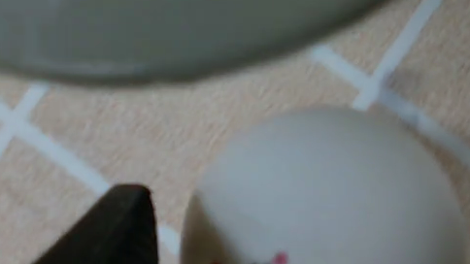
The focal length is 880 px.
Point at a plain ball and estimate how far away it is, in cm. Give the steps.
Position in the image: (325, 225)
Edges: (184, 229), (466, 229)
Span in the image = 466 - 184 = 282 px
True span ≈ 3.6 cm
Depth = focal length × true span / span in the image = 880 × 3.6 / 282 = 11.2 cm
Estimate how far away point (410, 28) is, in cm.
14.6
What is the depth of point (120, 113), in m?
0.15
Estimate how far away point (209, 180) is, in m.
0.12
